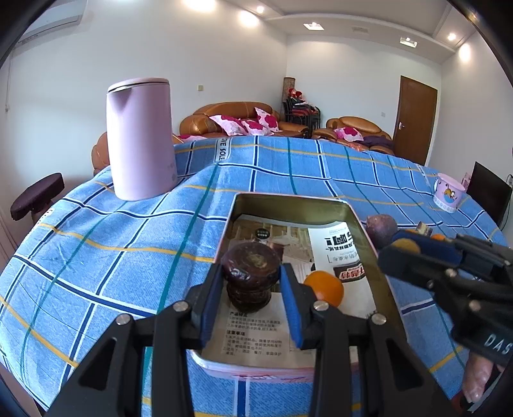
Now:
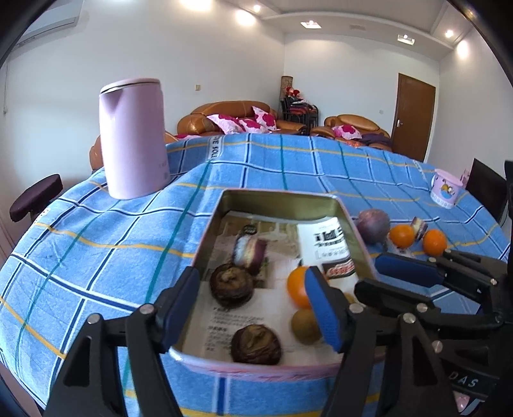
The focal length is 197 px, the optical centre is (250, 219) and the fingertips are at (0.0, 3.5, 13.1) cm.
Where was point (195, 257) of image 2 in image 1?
[214, 262]
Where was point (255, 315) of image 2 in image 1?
[272, 319]
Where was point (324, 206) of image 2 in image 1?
[334, 211]
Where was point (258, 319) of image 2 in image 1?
[275, 323]
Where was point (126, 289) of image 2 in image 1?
[138, 294]
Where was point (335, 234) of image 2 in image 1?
[345, 238]
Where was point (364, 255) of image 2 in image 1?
[374, 259]
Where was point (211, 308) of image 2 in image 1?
[228, 312]
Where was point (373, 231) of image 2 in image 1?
[381, 235]
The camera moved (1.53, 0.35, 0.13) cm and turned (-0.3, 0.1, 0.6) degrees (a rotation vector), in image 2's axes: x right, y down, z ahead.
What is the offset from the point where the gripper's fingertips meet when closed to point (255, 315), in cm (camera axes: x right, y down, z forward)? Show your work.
In image 1: (272, 319)
Lens distortion: too large to triangulate
Depth by eye: about 15.3 cm
Right of the camera: about 0.4 cm
Down from the camera: about 8.2 cm
From the fingertips = (right, down, depth) - fingertips = (0.4, 8.2, 15.3) - (0.0, 3.5, 13.1) = (0.4, 4.7, 2.2) cm
Between the fingers? no
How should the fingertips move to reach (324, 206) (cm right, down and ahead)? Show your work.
In image 1: (334, 211)
Lens distortion: too large to triangulate
Depth by eye: about 24.3 cm
Right of the camera: about 9.6 cm
Down from the camera: about -1.7 cm
From the fingertips = (right, down, depth) - fingertips = (9.6, -1.7, 24.3) - (0.0, 3.5, 13.1) = (9.6, -5.2, 11.2) cm
Between the fingers? no
